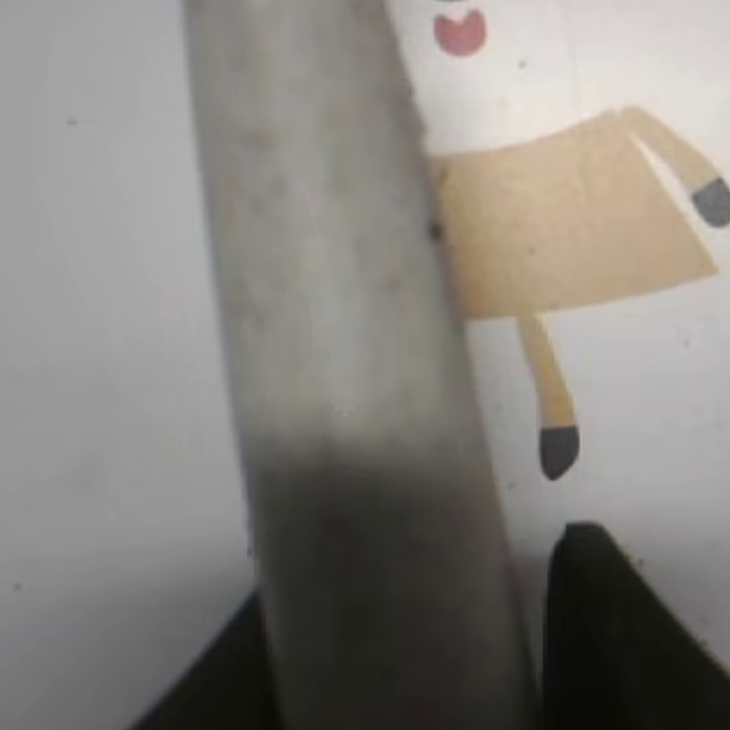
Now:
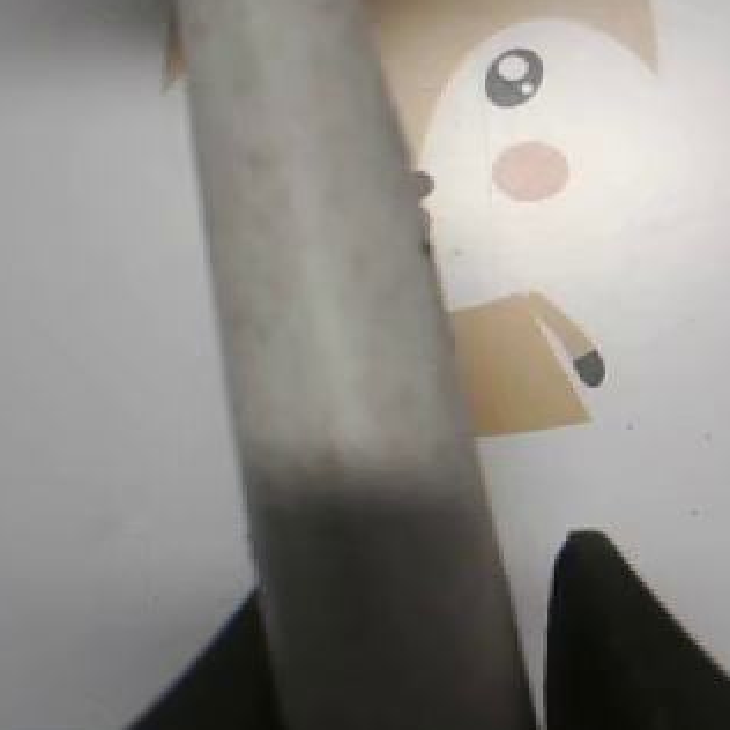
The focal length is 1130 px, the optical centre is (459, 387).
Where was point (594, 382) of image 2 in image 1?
[721, 221]
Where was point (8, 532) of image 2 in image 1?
out of view
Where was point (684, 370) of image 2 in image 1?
out of view
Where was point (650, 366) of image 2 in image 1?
out of view
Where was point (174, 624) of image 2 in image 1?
[188, 586]
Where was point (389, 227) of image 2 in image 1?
moved
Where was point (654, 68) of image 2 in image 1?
out of view
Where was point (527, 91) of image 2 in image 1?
out of view
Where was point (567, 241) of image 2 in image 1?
[670, 34]
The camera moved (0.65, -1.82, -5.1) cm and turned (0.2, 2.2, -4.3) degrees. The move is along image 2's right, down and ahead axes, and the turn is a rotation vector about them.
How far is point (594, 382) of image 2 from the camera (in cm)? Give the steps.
In image 1: (721, 221)
Lens distortion: small
Corrected for the turn = (721, 221) rotated by (-0.2, -2.2, 4.3) degrees = (687, 245)
Shift in y = 245 - 382 = -137 px
Pixels from centre = 245 - 387 = -142 px
Depth = (focal length · move down - pixels from centre · move ahead) / shift = (1130 · (-1.82) - (-142) · (-5.1)) / (-137) = (-2056.6 - 724.2) / (-137) = -2780.8 / (-137) = 20.3 cm
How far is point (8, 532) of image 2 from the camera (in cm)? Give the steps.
In image 1: out of view, so can't triangulate
Depth by eye ≈ 20.8 cm
